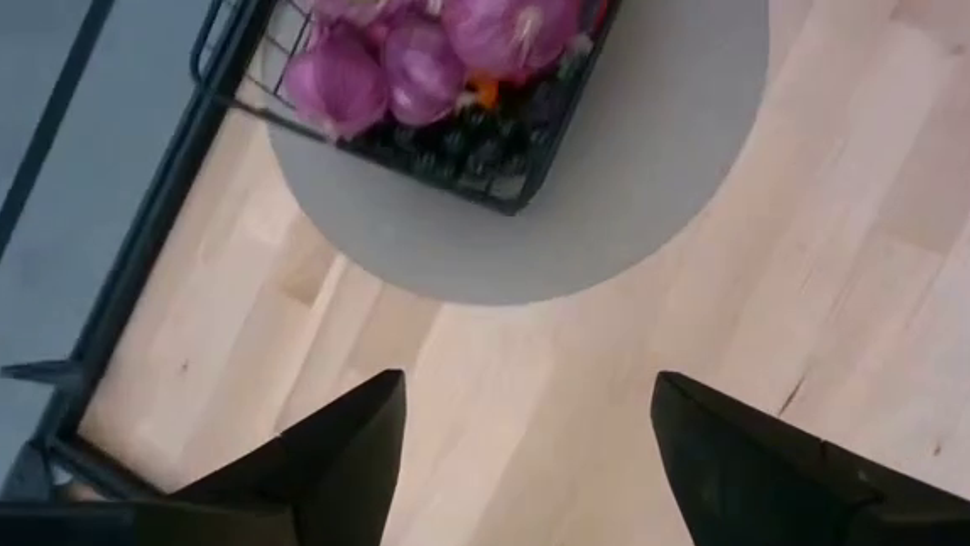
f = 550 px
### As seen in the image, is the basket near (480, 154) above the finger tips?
Yes

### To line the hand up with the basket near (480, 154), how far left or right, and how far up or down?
Left by 8 millimetres; up by 28 millimetres

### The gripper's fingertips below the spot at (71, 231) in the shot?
Yes

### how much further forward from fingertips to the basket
Approx. 280 millimetres

